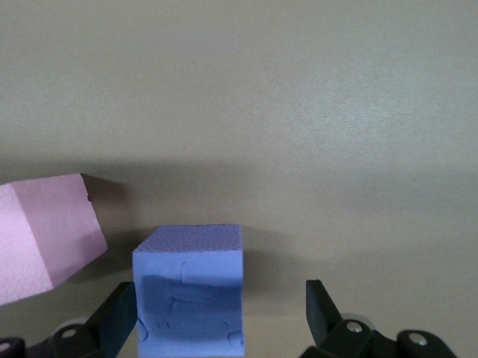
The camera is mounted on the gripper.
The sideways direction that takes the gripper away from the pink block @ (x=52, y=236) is right.
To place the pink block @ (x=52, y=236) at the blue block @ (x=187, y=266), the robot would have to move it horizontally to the right in the image.
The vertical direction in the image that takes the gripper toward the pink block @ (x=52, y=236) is up.
